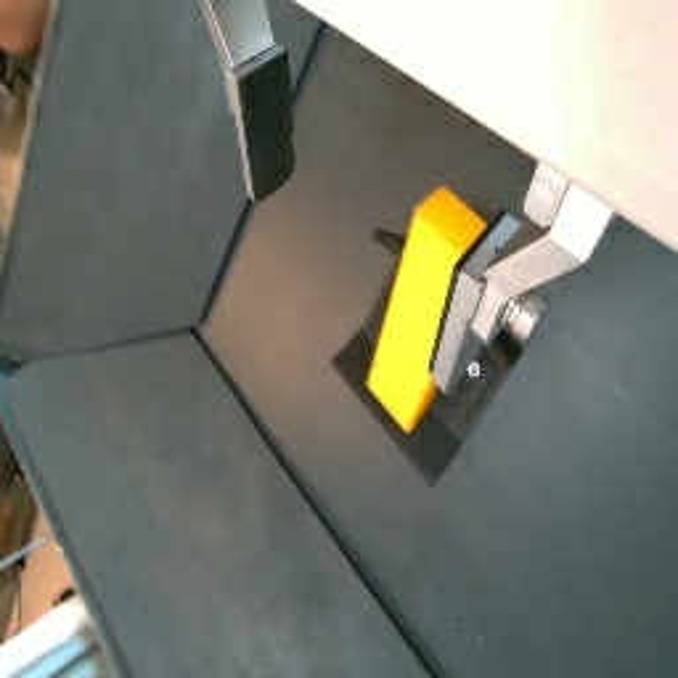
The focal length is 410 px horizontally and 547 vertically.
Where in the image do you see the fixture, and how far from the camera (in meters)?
(433, 456), 0.345 meters

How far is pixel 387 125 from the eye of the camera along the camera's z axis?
37.4cm

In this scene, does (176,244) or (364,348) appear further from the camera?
(176,244)

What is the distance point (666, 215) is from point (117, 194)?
1.550 ft

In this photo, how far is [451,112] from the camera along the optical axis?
1.135ft

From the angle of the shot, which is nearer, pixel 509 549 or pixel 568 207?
pixel 568 207

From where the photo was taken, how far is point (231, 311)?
480 millimetres

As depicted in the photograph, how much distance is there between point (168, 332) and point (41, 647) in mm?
272

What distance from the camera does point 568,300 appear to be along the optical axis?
0.312 metres

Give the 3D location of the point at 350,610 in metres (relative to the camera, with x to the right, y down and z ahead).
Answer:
(0.019, 0.196, 0.396)

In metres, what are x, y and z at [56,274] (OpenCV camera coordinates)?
(-0.308, -0.055, 0.460)

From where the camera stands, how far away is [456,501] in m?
0.364

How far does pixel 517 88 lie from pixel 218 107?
0.393m

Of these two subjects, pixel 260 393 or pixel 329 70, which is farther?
pixel 260 393

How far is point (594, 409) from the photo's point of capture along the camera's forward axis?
30.8cm

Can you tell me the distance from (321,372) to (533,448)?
201 mm

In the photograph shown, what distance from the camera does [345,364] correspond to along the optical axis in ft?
1.227

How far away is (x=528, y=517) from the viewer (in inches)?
13.22
